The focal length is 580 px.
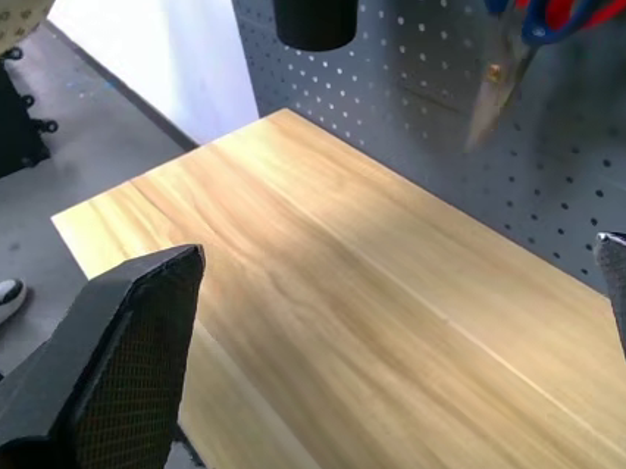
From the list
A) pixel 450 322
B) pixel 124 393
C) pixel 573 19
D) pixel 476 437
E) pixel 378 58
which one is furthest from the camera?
pixel 378 58

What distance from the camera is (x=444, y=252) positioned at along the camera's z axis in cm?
48.2

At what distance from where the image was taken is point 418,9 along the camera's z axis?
452mm

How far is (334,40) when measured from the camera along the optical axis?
0.437 m

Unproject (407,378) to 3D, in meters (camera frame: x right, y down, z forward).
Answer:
(0.066, 0.099, 0.395)

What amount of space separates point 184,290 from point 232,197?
50.8 cm

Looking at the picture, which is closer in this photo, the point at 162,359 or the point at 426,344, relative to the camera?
the point at 162,359

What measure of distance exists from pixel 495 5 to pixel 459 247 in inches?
8.76

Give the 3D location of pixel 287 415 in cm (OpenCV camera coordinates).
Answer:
(-1.7, 12.1, 39.1)

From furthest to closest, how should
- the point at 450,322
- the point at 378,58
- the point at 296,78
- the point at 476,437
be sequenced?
the point at 296,78
the point at 378,58
the point at 450,322
the point at 476,437

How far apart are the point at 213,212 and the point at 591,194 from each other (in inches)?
13.74

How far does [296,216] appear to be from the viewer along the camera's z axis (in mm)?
554

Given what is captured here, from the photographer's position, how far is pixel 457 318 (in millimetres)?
426

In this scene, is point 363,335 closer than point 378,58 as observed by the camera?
Yes

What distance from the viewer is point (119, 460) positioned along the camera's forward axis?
0.230ft

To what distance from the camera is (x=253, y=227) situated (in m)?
0.553

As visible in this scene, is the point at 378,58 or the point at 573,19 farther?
the point at 378,58

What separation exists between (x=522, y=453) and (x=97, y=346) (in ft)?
1.089

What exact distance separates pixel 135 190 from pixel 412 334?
36.2 centimetres

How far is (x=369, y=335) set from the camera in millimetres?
430

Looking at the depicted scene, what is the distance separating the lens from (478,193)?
1.726 ft

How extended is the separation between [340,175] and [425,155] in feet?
0.292

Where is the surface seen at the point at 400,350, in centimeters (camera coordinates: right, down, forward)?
(6.3, 8.4, 41.4)
